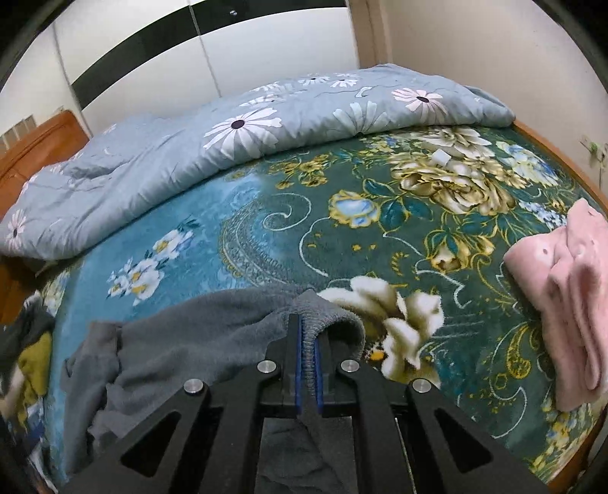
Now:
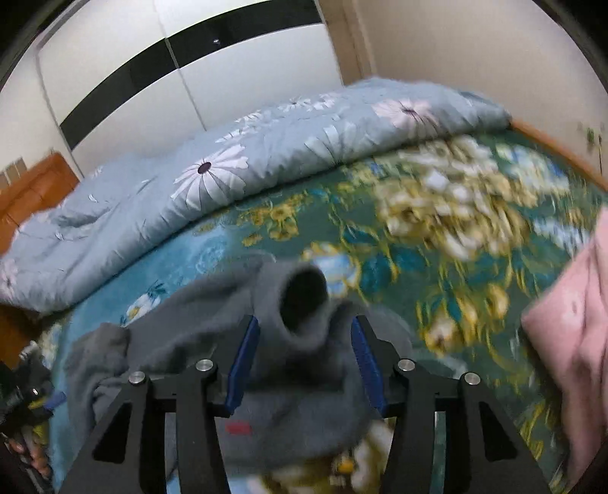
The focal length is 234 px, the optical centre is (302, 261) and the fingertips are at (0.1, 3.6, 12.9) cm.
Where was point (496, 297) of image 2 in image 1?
[484, 242]
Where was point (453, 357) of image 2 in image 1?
[452, 275]
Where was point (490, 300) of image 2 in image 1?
[480, 242]
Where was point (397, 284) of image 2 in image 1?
[408, 223]
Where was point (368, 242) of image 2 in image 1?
[385, 192]
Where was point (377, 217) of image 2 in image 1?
[392, 176]
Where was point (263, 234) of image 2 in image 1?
[294, 181]
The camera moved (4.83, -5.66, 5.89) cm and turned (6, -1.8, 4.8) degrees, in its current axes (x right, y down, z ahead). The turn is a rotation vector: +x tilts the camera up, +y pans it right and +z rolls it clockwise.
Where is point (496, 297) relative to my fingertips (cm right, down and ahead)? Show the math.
Match in image 1: (484, 242)
Lens distortion: too large to triangulate
Depth by eye ≈ 16.8 cm
Right of the camera ≈ 19.1 cm
Down from the camera ≈ 3.6 cm
From the fingertips = (right, down, depth) − fingertips = (19.1, 3.6, 16.8) − (0.1, 3.6, 12.9) = (19.0, 0.0, 3.9) cm
Is that point where the fingertips would close? no
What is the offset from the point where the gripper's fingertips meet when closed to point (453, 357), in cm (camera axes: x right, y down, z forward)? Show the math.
Match in image 1: (452, 275)
Lens distortion: too large to triangulate
Depth by eye ≈ 15.3 cm
Right of the camera ≈ 12.6 cm
Down from the camera ≈ 8.0 cm
From the fingertips = (right, down, depth) − fingertips = (12.6, 8.0, 15.3) − (0.1, 3.6, 12.9) = (12.5, 4.4, 2.4) cm
Is that point where the fingertips would close? no
